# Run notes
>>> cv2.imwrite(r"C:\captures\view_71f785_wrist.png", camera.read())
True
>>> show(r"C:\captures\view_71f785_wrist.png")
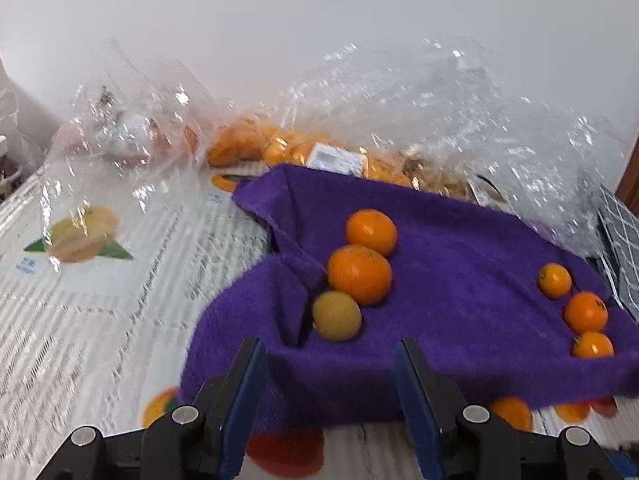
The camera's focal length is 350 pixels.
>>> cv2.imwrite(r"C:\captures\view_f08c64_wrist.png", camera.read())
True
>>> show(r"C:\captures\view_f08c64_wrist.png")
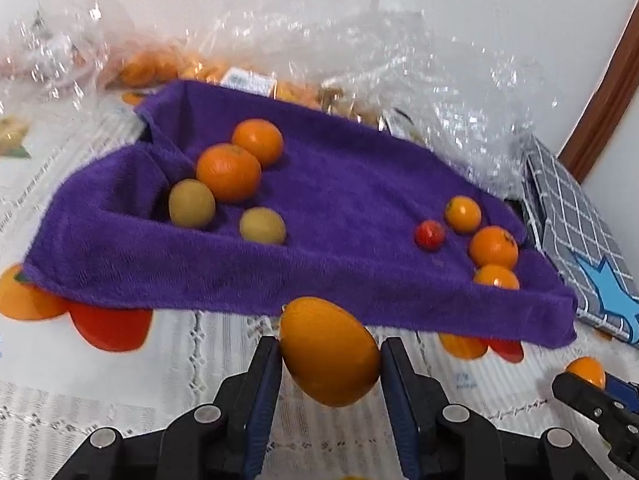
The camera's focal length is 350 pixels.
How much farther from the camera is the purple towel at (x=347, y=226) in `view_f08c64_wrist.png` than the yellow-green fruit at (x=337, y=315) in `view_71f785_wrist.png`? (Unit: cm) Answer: 6.1 cm.
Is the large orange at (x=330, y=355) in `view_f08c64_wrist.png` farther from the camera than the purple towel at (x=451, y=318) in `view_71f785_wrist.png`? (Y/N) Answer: N.
